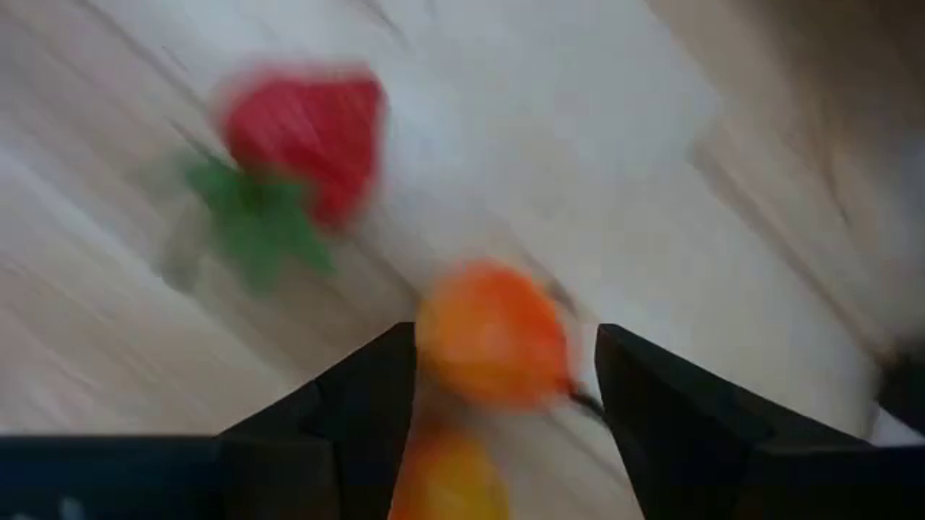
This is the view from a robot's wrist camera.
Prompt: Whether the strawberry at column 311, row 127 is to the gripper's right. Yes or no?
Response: No

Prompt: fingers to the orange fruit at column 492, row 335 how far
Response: The orange fruit at column 492, row 335 is located 0.8 centimeters from the end effector's fingertips.

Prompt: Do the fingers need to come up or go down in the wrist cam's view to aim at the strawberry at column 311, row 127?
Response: In the gripper's camera frame, the direction toward the strawberry at column 311, row 127 is up.

